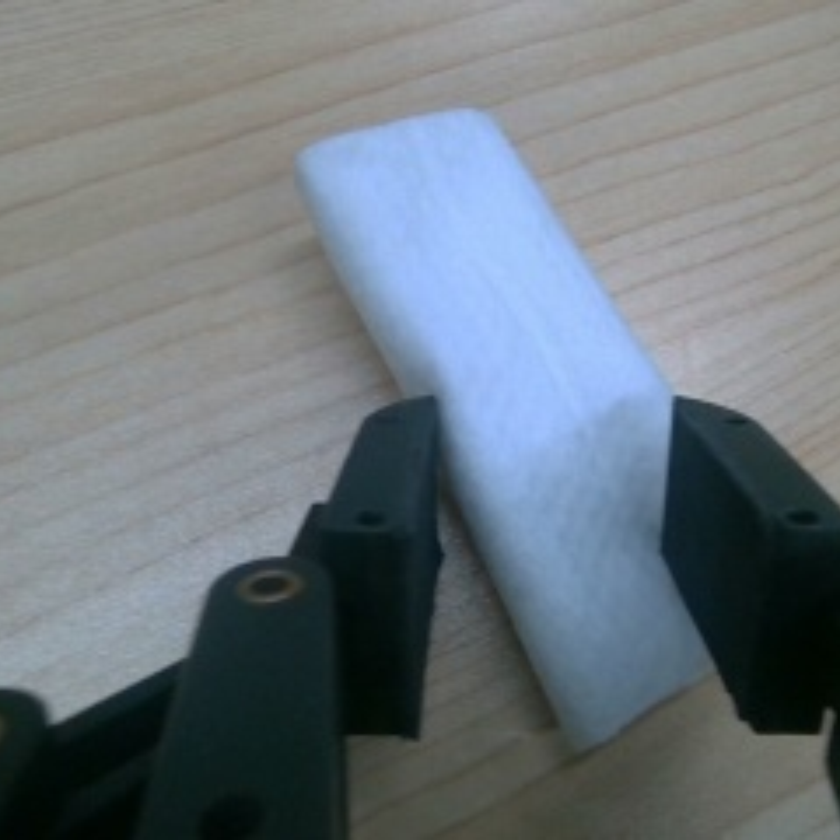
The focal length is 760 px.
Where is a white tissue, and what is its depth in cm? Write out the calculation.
Location: (498, 330)
Opposite edges: (400, 123), (678, 684)
Apparent span = √((678 - 400)² + (684 - 123)²) = 626 px
Real span ≈ 9.2 cm
Distance = focal length · real span / apparent span = 760 · 9.2 / 626 = 11.2 cm
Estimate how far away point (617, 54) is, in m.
0.149
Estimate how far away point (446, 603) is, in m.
0.109
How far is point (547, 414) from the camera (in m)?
0.101
